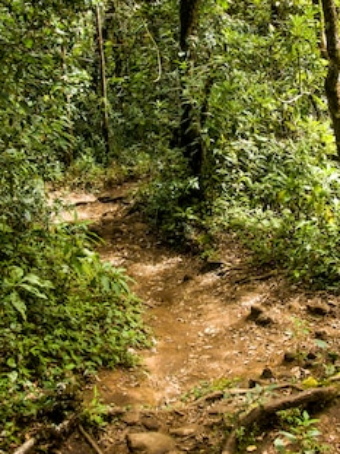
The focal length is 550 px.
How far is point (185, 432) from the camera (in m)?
4.387
